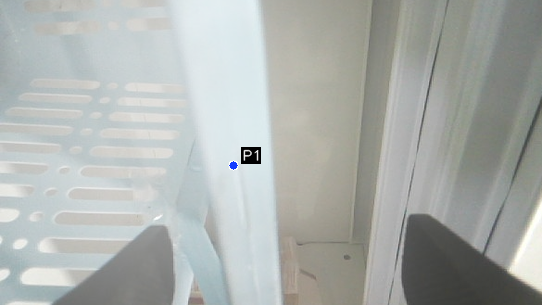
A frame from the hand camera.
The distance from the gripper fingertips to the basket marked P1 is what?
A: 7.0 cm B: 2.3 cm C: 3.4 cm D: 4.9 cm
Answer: D
